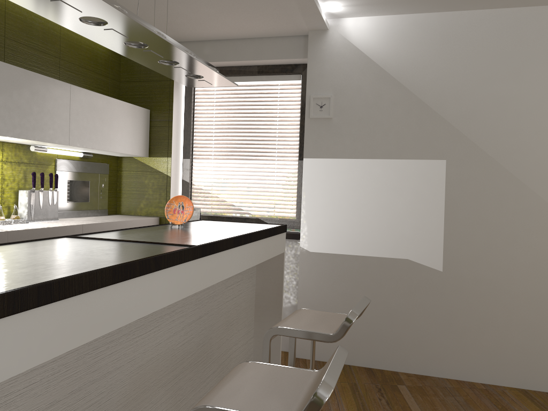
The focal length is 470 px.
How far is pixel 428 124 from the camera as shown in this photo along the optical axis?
11.8 feet

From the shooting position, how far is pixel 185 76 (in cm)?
263

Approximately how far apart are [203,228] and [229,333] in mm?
683

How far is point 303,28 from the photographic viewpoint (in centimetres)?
377

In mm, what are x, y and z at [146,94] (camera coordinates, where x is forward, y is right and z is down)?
(4364, -1174, -1021)

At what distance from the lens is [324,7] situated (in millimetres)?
3542

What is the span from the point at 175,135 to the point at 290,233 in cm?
141

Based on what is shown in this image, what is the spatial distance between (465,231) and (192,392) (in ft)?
7.45

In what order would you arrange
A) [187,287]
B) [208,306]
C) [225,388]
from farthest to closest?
[208,306]
[187,287]
[225,388]

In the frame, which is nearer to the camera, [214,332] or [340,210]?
[214,332]

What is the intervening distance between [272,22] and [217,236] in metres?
2.02

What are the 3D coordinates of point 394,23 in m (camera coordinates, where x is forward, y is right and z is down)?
(3.64, 0.92, -1.40)

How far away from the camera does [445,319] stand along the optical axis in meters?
3.59

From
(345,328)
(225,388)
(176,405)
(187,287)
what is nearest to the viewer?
(225,388)

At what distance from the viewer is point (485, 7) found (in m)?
3.43

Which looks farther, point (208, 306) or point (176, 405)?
point (208, 306)

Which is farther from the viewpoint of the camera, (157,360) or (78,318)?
(157,360)

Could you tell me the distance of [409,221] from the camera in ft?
12.0

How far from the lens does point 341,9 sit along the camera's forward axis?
357 centimetres

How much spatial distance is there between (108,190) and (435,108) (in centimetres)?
290

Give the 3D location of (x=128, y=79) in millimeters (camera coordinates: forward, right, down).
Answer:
(4412, -1356, -1172)

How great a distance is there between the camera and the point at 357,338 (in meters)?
3.77

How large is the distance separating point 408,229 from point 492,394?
1283mm
